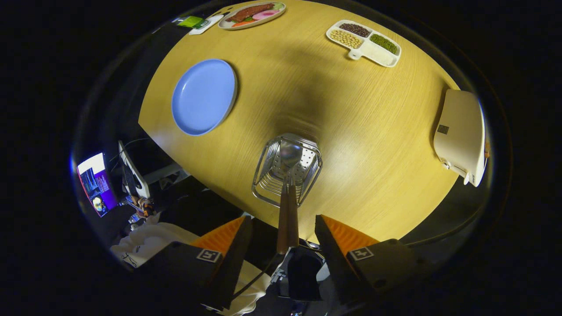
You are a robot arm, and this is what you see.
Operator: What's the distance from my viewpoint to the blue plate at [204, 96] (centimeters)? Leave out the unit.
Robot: 26.0
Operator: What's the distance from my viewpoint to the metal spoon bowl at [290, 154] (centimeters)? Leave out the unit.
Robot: 25.7
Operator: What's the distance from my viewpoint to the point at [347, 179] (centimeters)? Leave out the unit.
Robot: 26.1
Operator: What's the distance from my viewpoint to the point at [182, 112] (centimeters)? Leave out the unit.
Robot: 28.2
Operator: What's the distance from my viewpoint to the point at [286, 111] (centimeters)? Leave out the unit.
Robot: 24.4
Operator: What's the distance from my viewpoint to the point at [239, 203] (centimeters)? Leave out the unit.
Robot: 34.3
